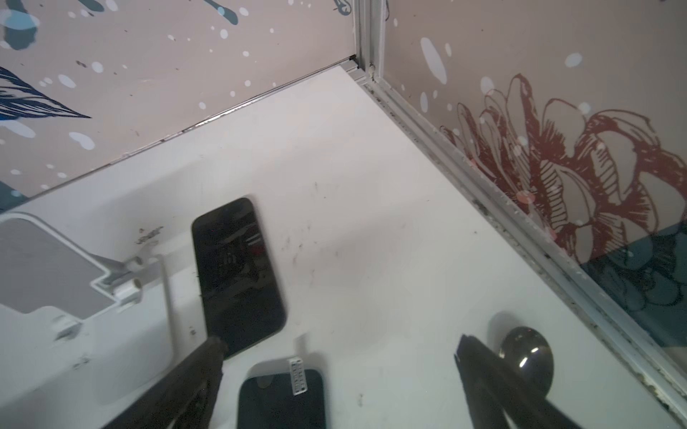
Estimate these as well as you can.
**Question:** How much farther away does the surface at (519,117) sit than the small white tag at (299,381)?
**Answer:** The surface at (519,117) sits deeper in the scene than the small white tag at (299,381), by 6.0 cm.

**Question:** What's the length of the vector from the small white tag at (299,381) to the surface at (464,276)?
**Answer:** Going straight from the small white tag at (299,381) to the surface at (464,276) covers 17.1 cm.

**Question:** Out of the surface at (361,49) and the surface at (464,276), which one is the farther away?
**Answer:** Of the two, the surface at (361,49) and the surface at (464,276), the farther is the surface at (361,49).

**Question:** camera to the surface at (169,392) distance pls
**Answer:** As far as I can tell, the surface at (169,392) is 6.7 cm from the camera.

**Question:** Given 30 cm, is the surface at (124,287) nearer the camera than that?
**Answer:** yes

